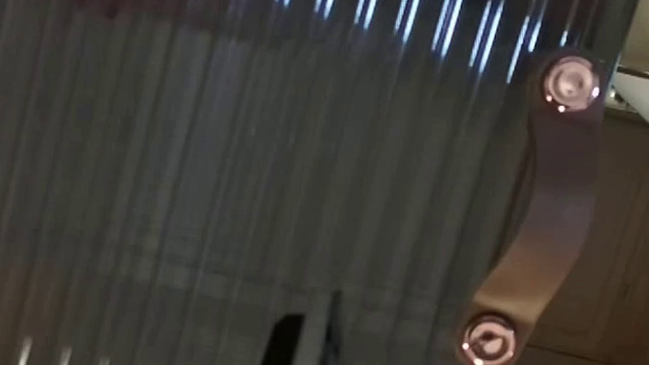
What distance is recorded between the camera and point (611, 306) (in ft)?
1.794

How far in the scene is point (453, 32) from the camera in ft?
0.679

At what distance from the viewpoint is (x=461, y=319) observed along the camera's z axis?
20.6cm

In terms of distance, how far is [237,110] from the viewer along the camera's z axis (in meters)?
0.219

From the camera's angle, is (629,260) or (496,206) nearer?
(496,206)

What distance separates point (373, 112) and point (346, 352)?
0.075 metres

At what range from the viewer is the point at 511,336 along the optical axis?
19.3 cm

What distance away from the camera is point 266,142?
22.0 centimetres

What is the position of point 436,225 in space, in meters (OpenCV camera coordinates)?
(0.034, 0.013, 0.212)

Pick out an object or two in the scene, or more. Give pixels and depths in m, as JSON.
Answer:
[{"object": "brown strap handle", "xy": [561, 197], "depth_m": 0.190}]

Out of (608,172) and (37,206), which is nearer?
(37,206)

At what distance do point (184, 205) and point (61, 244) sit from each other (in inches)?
1.49

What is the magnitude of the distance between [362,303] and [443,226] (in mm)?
35

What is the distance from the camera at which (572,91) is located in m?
0.193

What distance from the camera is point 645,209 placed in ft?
1.760

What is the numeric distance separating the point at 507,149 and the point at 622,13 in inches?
1.99

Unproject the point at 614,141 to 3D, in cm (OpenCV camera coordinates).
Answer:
(22.7, -3.3, 53.5)
